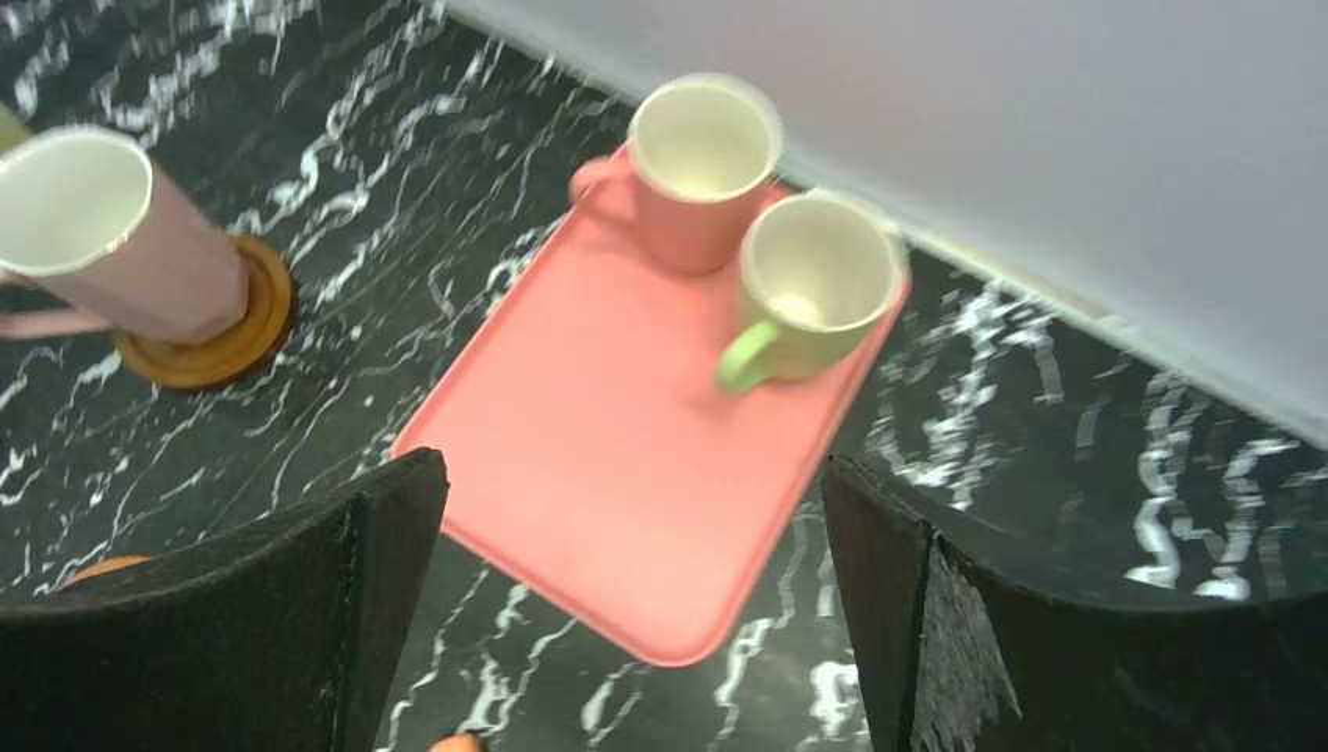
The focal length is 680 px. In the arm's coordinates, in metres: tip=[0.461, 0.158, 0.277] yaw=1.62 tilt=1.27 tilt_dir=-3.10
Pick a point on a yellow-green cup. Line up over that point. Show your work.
Yellow-green cup: pixel (822, 265)
Spot straight below the gripper: (640, 588)
Error right in the image ≈ 0.105 m
Error up in the image ≈ 0.170 m
Image right, in the arm's axes = (cos(yaw), sin(yaw)) = (cos(1.62), sin(1.62)) = (-0.049, 0.999)
Image up, in the arm's axes = (-sin(yaw), cos(yaw)) = (-0.999, -0.049)
Move = error right × image right + error up × image up = 0.105 × (-0.049, 0.999) + 0.170 × (-0.999, -0.049) = (-0.175, 0.097) m
Target = tip + move = (0.461, 0.158) + (-0.175, 0.097) = (0.286, 0.255) m
Length of the move = √((-0.175)² + 0.097²) = 0.200 m
Lined up already (within 0.02 m)? 0.200 ≥ 0.02, so no
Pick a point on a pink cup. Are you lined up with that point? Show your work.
Pink cup: pixel (71, 179)
Spot straight below the gripper: (640, 588)
Error right in the image ≈ -0.286 m
Error up in the image ≈ 0.188 m
Image right, in the arm's axes = (cos(yaw), sin(yaw)) = (cos(1.62), sin(1.62)) = (-0.049, 0.999)
Image up, in the arm's axes = (-sin(yaw), cos(yaw)) = (-0.999, -0.049)
Move = error right × image right + error up × image up = -0.286 × (-0.049, 0.999) + 0.188 × (-0.999, -0.049) = (-0.174, -0.295) m
Target = tip + move = (0.461, 0.158) + (-0.174, -0.295) = (0.287, -0.137) m
Length of the move = √((-0.174)² + (-0.295)²) = 0.342 m
Lined up (within 0.02 m)? 0.342 ≥ 0.02, so no
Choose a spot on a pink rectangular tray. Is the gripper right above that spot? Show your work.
Pink rectangular tray: pixel (628, 473)
Spot straight below the gripper: (640, 588)
Error right in the image ≈ -0.007 m
Error up in the image ≈ 0.066 m
Image right, in the arm's axes = (cos(yaw), sin(yaw)) = (cos(1.62), sin(1.62)) = (-0.049, 0.999)
Image up, in the arm's axes = (-sin(yaw), cos(yaw)) = (-0.999, -0.049)
Move = error right × image right + error up × image up = -0.007 × (-0.049, 0.999) + 0.066 × (-0.999, -0.049) = (-0.066, -0.010) m
Target = tip + move = (0.461, 0.158) + (-0.066, -0.010) = (0.395, 0.148) m
Length of the move = √((-0.066)² + (-0.010)²) = 0.067 m
Lined up (within 0.02 m)? 0.067 ≥ 0.02, so no
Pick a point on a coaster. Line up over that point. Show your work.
Coaster: pixel (182, 367)
Spot straight below the gripper: (640, 588)
Error right in the image ≈ -0.283 m
Error up in the image ≈ 0.131 m
Image right, in the arm's axes = (cos(yaw), sin(yaw)) = (cos(1.62), sin(1.62)) = (-0.049, 0.999)
Image up, in the arm's axes = (-sin(yaw), cos(yaw)) = (-0.999, -0.049)
Move = error right × image right + error up × image up = -0.283 × (-0.049, 0.999) + 0.131 × (-0.999, -0.049) = (-0.117, -0.289) m
Target = tip + move = (0.461, 0.158) + (-0.117, -0.289) = (0.344, -0.131) m
Length of the move = √((-0.117)² + (-0.289)²) = 0.312 m
Lined up already (within 0.02 m)? 0.312 ≥ 0.02, so no
